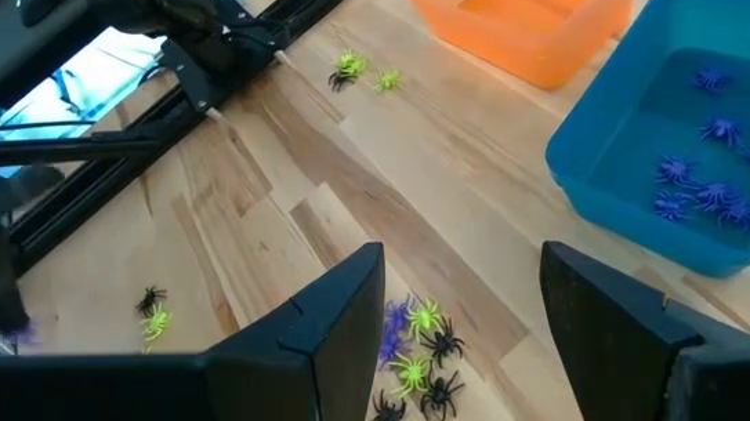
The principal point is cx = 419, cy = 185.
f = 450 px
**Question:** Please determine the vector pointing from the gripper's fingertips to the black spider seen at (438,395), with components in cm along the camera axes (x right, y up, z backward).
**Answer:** -0.3, -12.1, -18.4

